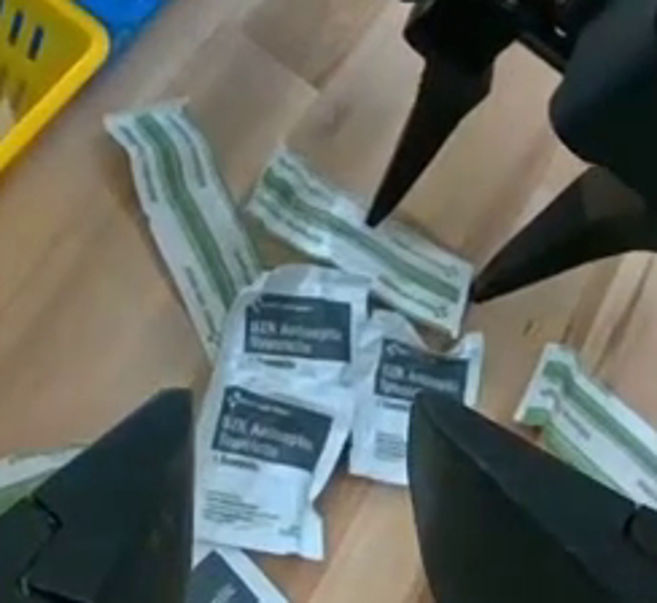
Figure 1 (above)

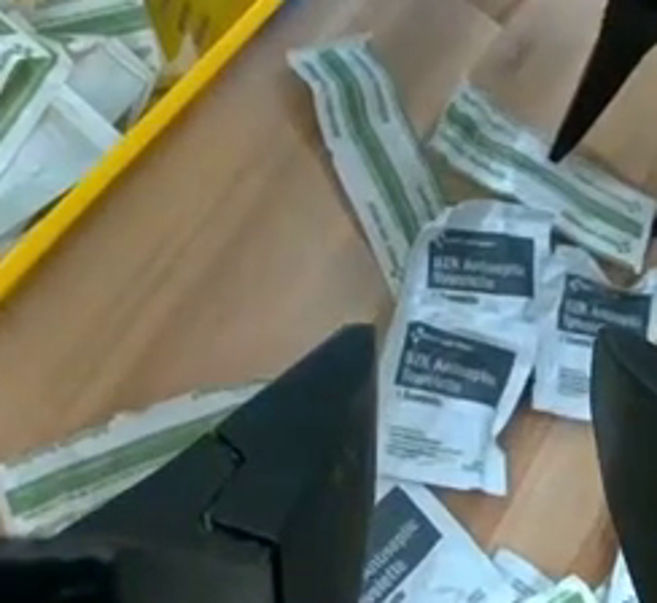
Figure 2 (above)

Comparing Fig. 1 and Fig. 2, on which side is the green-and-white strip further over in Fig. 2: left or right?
right
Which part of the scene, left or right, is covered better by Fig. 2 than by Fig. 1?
left
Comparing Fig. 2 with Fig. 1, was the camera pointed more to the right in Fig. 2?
no
